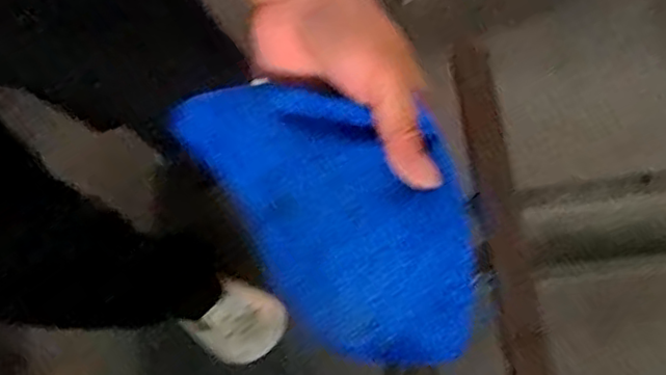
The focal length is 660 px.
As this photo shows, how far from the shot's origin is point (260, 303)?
3.411 ft

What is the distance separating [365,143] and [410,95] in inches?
1.26

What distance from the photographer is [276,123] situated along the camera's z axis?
0.339m

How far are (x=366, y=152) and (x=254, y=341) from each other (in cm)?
75.4

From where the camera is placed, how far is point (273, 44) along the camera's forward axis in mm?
332

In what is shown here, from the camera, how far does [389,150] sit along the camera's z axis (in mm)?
315

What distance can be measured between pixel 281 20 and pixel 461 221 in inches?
5.15

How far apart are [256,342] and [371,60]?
78.2 centimetres

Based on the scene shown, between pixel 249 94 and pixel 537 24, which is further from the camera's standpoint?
pixel 537 24

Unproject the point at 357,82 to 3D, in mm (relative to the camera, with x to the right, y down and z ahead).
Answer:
(12, -50, 316)

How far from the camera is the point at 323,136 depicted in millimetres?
331

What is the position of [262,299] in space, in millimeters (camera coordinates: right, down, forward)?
(-110, 175, 1047)

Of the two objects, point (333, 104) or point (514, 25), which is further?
point (514, 25)

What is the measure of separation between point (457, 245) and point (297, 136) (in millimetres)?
97

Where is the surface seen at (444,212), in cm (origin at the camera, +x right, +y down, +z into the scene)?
(5.3, 1.2, 31.1)

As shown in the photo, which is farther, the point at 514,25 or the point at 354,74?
the point at 514,25

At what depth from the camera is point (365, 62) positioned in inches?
12.29

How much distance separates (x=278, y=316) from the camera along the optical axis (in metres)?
1.062

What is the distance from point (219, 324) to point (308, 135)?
2.242 ft

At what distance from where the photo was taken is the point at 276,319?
3.470 ft

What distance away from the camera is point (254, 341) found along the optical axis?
1.021 m
